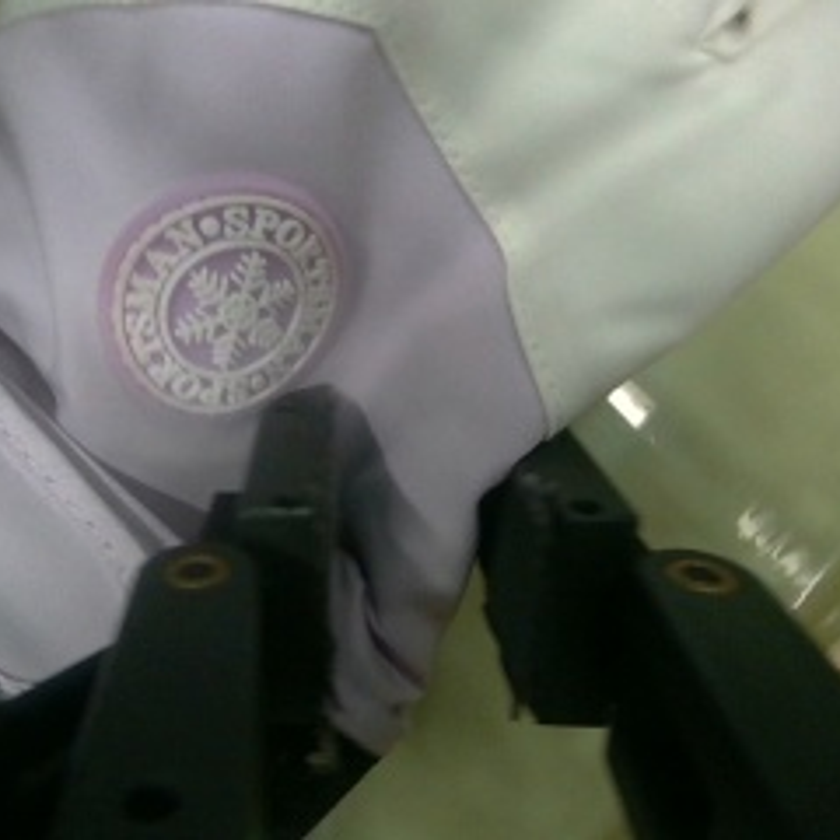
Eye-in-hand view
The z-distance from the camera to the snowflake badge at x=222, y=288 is 8.3 centimeters.
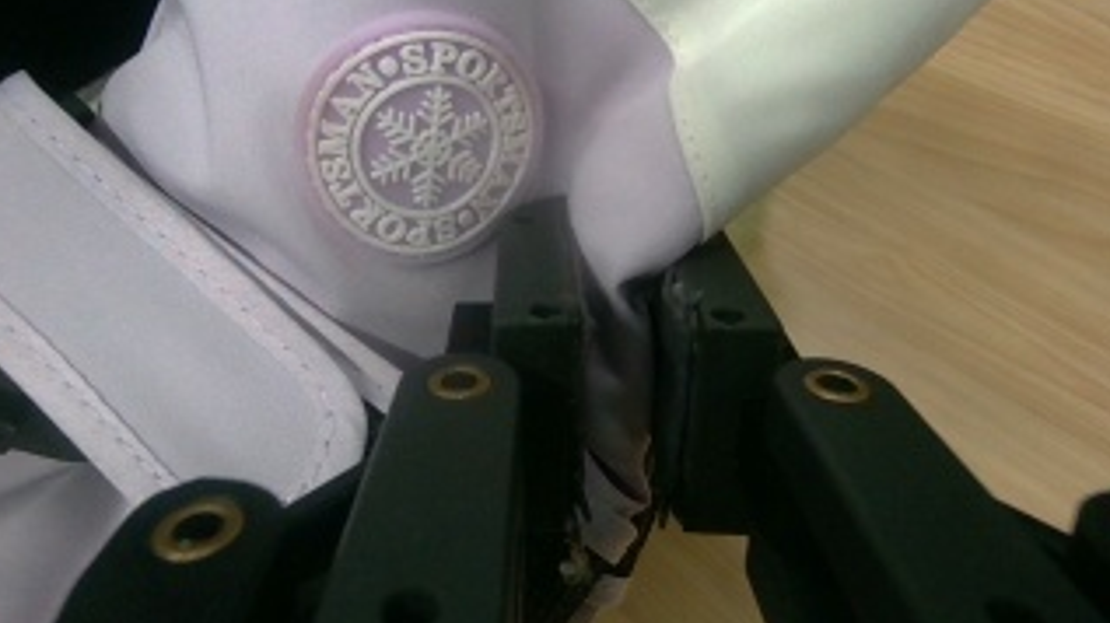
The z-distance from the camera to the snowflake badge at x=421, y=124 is 8.9 centimeters.
